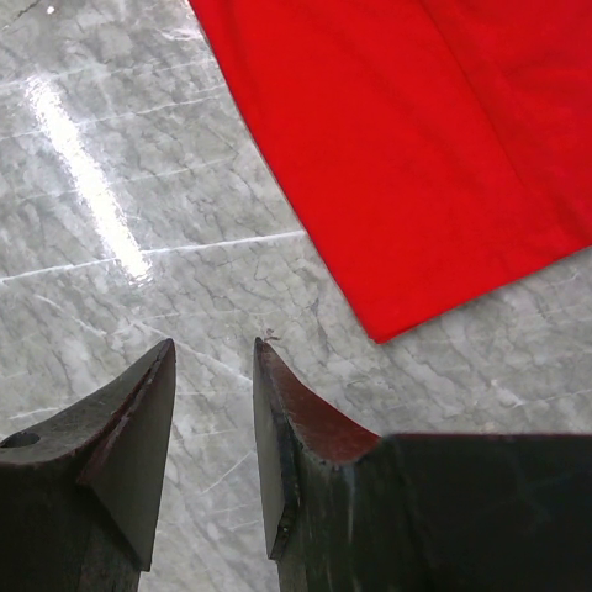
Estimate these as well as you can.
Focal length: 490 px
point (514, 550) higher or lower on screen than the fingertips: Lower.
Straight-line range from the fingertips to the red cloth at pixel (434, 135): 15.6 cm.
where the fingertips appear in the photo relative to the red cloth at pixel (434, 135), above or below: Below.
